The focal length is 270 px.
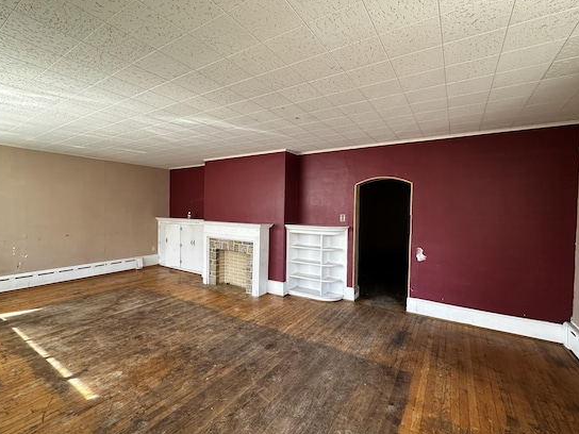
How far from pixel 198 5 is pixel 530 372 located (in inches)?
177

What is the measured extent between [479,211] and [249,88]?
384cm

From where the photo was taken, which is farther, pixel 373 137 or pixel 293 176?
pixel 293 176

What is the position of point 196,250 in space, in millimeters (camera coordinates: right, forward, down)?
(-2464, 6842, 870)

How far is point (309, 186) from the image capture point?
564 centimetres

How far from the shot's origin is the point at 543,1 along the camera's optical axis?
156 cm

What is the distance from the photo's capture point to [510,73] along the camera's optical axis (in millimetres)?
2398

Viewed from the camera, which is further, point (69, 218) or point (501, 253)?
point (69, 218)

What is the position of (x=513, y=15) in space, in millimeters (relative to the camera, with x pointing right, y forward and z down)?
(1326, 1670, -1205)

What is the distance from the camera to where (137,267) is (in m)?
7.17

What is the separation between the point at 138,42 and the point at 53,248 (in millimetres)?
6015

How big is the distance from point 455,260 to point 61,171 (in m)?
8.12

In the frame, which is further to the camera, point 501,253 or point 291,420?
point 501,253

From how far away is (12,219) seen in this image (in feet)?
16.7

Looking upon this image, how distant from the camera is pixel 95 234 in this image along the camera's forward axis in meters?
6.37

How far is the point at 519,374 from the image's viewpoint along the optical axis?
2984mm

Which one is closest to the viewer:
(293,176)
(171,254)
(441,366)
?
(441,366)

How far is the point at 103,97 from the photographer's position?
111 inches

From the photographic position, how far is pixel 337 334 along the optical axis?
3746 millimetres

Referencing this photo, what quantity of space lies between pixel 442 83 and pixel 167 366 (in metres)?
3.94

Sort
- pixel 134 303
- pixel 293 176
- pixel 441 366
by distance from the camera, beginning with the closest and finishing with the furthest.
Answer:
pixel 441 366, pixel 134 303, pixel 293 176

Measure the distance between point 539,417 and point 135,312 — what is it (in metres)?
4.92

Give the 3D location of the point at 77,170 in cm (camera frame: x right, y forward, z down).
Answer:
(-505, 602, -110)
